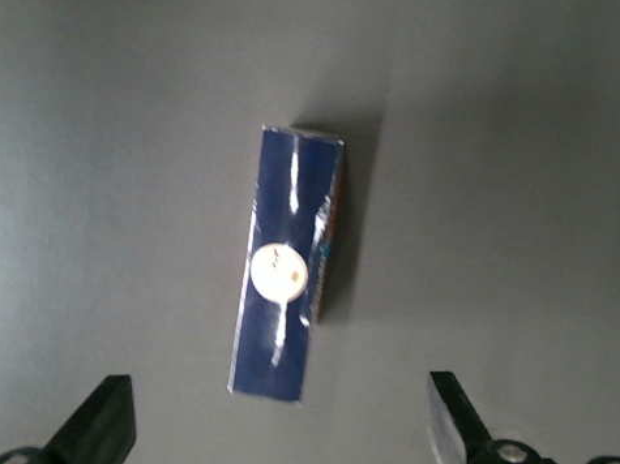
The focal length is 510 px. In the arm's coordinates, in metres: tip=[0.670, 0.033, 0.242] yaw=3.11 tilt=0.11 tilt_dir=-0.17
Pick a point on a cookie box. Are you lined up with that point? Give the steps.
Cookie box: at (286, 263)
Where the gripper would land: (311, 280)
Error right in the picture ~ -0.012 m
Error up in the picture ~ 0.010 m
Picture right, in the arm's axes = (cos(yaw), sin(yaw)) = (cos(3.11), sin(3.11)) = (-1.000, 0.032)
Picture up, in the arm's axes = (-sin(yaw), cos(yaw)) = (-0.032, -1.000)
Move = error right * picture right + error up * picture up = -0.012 * (-1.000, 0.032) + 0.010 * (-0.032, -1.000) = (0.012, -0.010) m
Target = tip + move = (0.670, 0.033) + (0.012, -0.010) = (0.682, 0.023) m
Distance to move = sqrt(0.012**2 + (-0.010)**2) = 0.016 m
Lined up (within 0.02 m)? 0.016 < 0.02, so yes
